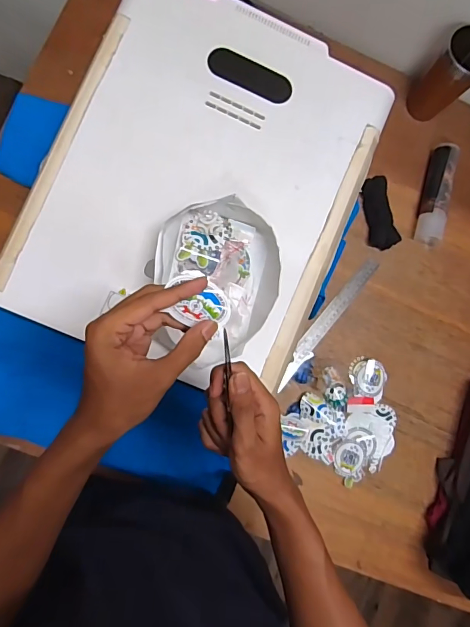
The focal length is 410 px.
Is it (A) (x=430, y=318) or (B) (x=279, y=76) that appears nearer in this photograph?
(B) (x=279, y=76)

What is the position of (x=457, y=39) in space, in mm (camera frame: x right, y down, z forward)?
(351, -431, 663)

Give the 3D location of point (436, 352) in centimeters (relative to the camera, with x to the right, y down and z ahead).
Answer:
(37.0, 7.2, 75.2)

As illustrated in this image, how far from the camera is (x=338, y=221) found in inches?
22.81

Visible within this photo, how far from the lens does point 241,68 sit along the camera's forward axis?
0.579m

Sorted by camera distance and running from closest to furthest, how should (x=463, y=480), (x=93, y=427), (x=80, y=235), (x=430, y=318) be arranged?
(x=93, y=427)
(x=80, y=235)
(x=463, y=480)
(x=430, y=318)

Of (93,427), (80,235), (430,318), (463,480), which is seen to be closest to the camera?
(93,427)

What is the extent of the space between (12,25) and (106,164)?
2.711ft

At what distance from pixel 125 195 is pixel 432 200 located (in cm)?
54.1

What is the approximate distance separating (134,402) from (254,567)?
246 mm

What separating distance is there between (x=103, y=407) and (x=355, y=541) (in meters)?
0.600

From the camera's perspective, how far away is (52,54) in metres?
0.720

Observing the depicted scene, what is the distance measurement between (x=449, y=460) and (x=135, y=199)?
67.8 cm

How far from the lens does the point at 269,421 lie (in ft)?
1.207

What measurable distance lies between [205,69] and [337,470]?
0.662 metres

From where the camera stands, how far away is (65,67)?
731 mm

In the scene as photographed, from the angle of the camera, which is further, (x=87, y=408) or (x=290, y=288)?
(x=290, y=288)

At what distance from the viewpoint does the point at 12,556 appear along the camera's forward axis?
0.316 m

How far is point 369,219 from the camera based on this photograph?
2.455ft

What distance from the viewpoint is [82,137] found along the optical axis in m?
0.542

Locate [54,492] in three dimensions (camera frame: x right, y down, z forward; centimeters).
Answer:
(-14.4, 14.3, 32.0)

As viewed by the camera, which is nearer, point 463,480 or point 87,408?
point 87,408

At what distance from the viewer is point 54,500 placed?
32.4cm
